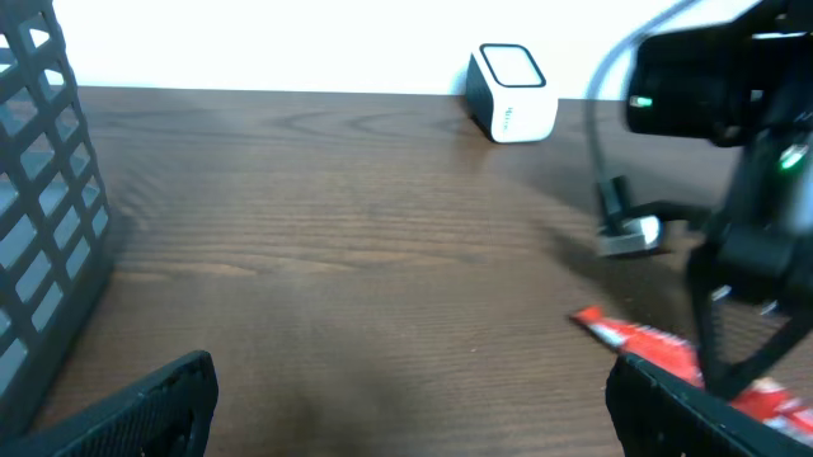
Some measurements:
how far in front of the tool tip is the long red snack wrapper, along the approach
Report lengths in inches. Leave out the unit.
6.3
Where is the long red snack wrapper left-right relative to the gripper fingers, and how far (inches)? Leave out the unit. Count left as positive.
-6.5
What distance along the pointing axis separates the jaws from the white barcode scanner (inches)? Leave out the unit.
17.0
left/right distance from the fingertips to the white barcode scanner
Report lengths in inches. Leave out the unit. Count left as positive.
-4.7
